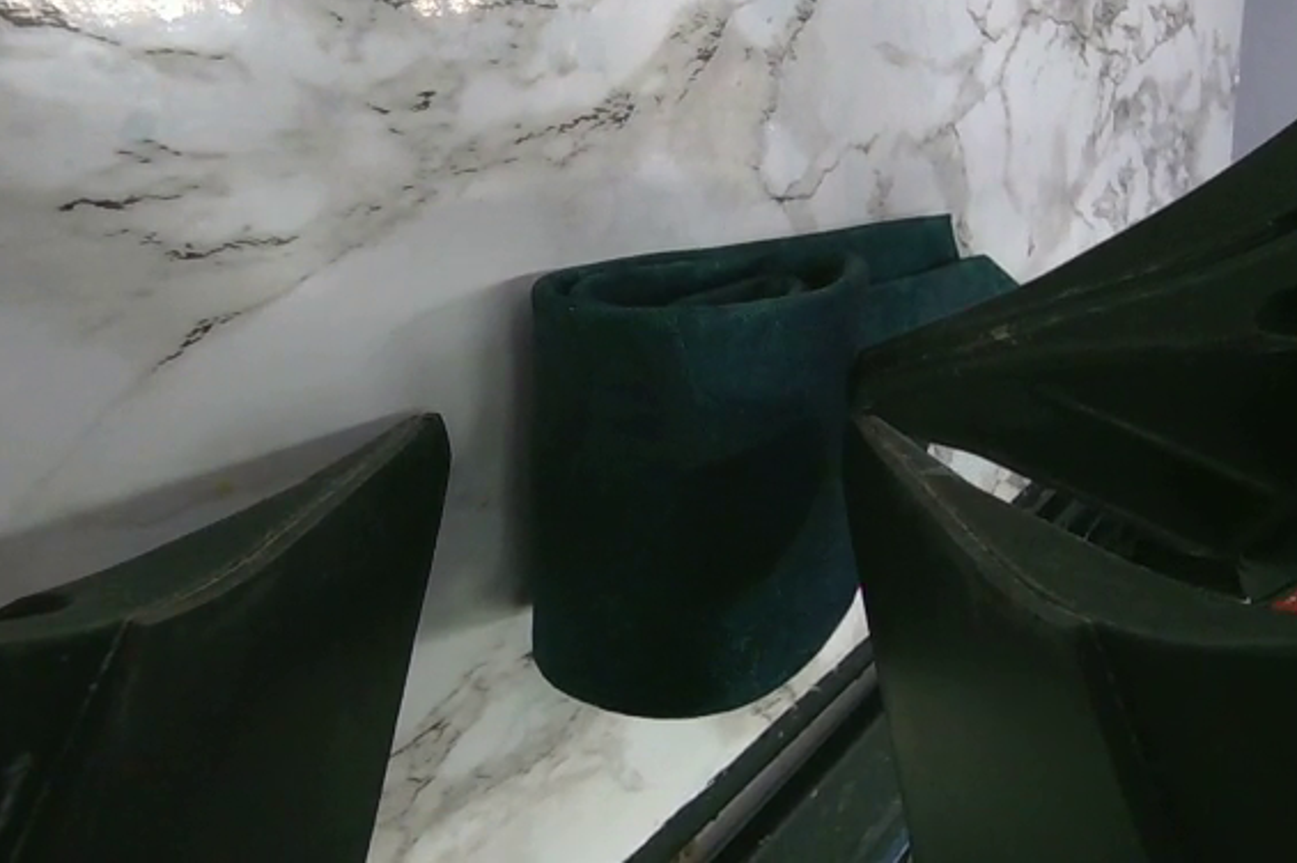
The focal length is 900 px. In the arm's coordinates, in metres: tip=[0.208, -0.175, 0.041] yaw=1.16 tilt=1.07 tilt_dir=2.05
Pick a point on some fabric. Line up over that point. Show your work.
Fabric: at (694, 563)
Where the gripper would land: (638, 436)
Error right in the picture ≈ 0.007 m
Error up in the picture ≈ -0.023 m
Picture right, in the arm's axes = (cos(yaw), sin(yaw)) = (cos(1.16), sin(1.16)) = (0.399, 0.917)
Picture up, in the arm's axes = (-sin(yaw), cos(yaw)) = (-0.917, 0.399)
Move = error right × picture right + error up × picture up = 0.007 × (0.399, 0.917) + (-0.023) × (-0.917, 0.399) = (0.024, -0.003) m
Goal = tip + move = (0.208, -0.175) + (0.024, -0.003) = (0.232, -0.178) m
Length of the move = √(0.024² + (-0.003)²) = 0.024 m
Already lined up (within 0.02 m)? 0.024 ≥ 0.02, so no
